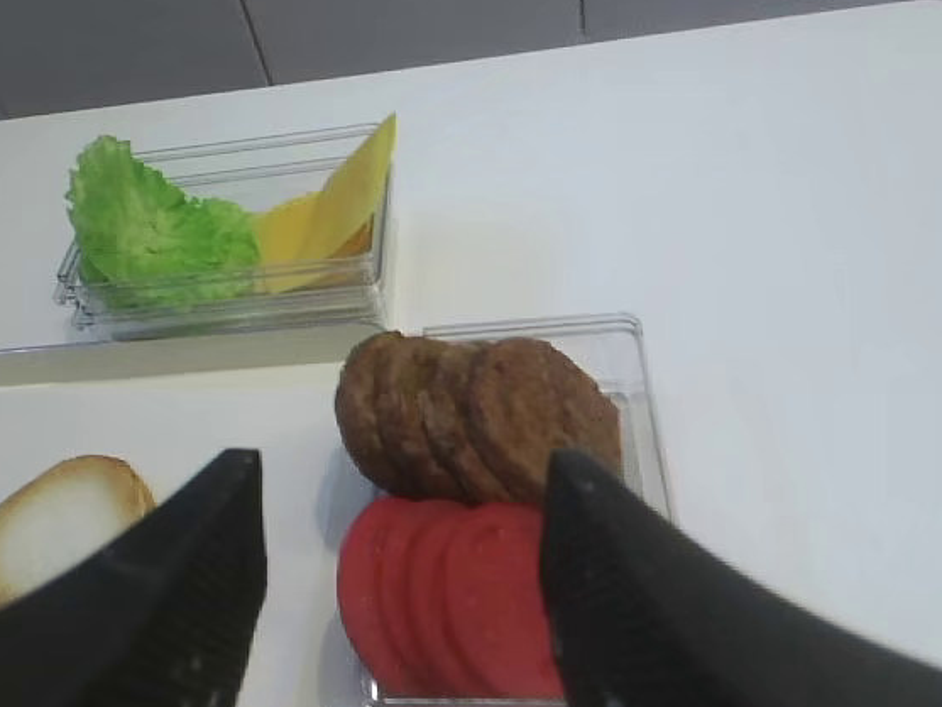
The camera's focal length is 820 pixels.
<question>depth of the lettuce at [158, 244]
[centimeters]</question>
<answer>About 53.8 centimeters</answer>
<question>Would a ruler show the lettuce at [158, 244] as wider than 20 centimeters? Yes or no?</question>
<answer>No</answer>
